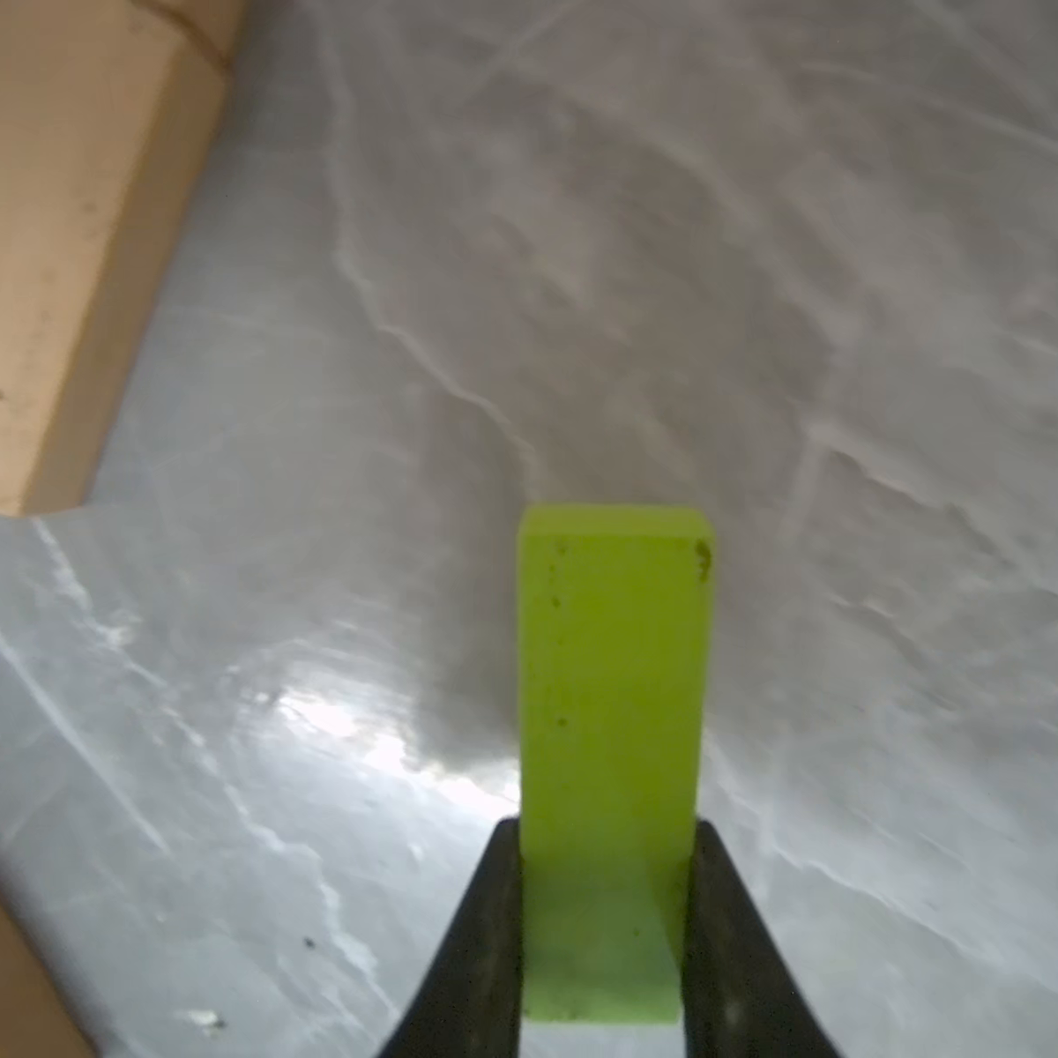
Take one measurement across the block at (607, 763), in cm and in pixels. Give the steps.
True size: about 2.3 cm
Opposite edges: (521, 761), (697, 766)
Size in pixels = sqrt((697 - 521)^2 + (766 - 761)^2) = 176 px
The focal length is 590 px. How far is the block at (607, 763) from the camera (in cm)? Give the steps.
Depth = focal length * true size / size in pixels = 590 * 2.3 / 176 = 7.7 cm
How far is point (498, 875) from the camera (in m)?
0.07
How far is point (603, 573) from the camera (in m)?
0.07
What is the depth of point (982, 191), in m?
0.12
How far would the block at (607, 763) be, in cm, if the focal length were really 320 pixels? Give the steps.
Depth = focal length * true size / size in pixels = 320 * 2.3 / 176 = 4.2 cm
